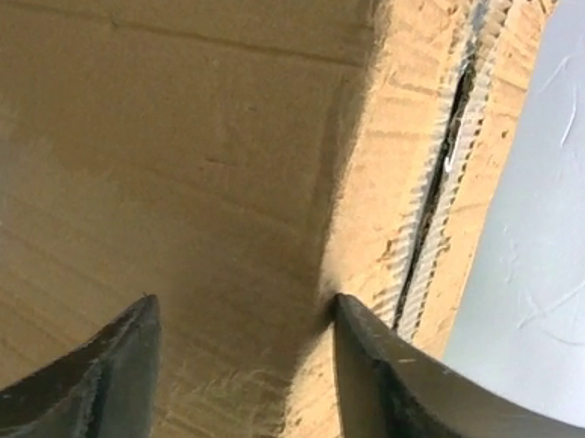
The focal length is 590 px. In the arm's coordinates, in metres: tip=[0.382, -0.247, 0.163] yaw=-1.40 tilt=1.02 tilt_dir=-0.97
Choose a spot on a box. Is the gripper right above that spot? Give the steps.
Box: pixel (235, 89)
Where the gripper would land: (243, 312)
Offset right in the image ~ 0.015 m
Offset up in the image ~ 0.051 m
Image right, in the arm's axes = (cos(yaw), sin(yaw)) = (cos(-1.40), sin(-1.40)) = (0.170, -0.985)
Image up, in the arm's axes = (-sin(yaw), cos(yaw)) = (0.985, 0.170)
Move = offset right * image right + offset up * image up = 0.015 * (0.170, -0.985) + 0.051 * (0.985, 0.170) = (0.053, -0.006) m
Target = tip + move = (0.382, -0.247) + (0.053, -0.006) = (0.435, -0.253) m
Distance to move = sqrt(0.053**2 + (-0.006)**2) = 0.053 m
Lined up (within 0.02 m)? 0.053 >= 0.02, so no
